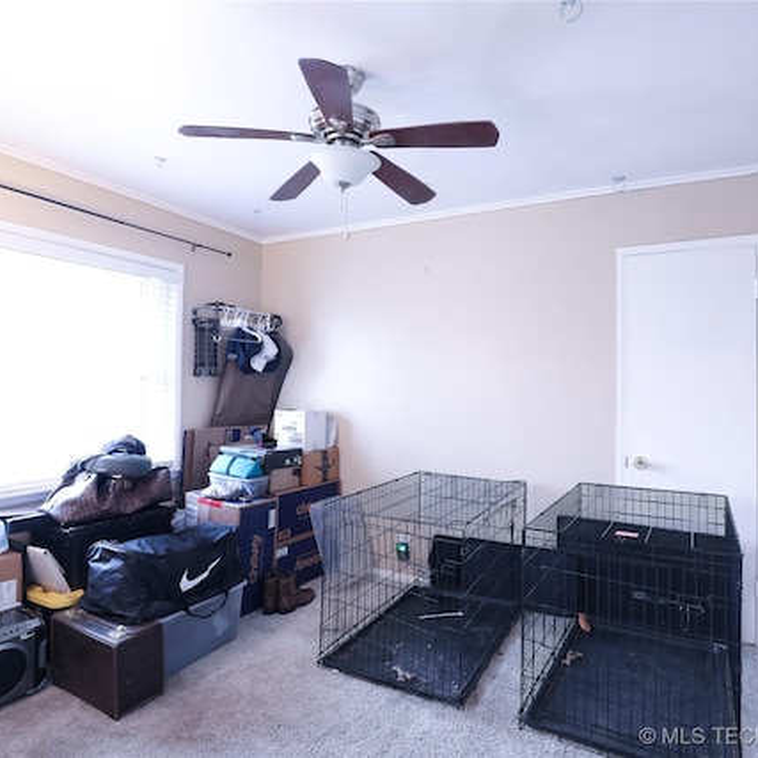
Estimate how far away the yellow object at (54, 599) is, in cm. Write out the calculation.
Edges: (25, 596), (79, 601)
Actual span ≈ 26.3 cm
Apparent span = √((79 - 25)² + (601 - 596)²) = 54 px
Focal length ≈ 510 px
Distance = focal length · actual span / apparent span = 510 · 26.3 / 54 = 248.4 cm
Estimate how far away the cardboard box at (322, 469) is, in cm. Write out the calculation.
Edges: (301, 467), (339, 467)
Actual span ≈ 28.7 cm
Apparent span = 339 - 301 = 38 px
Distance = focal length · actual span / apparent span = 510 · 28.7 / 38 = 385.2 cm
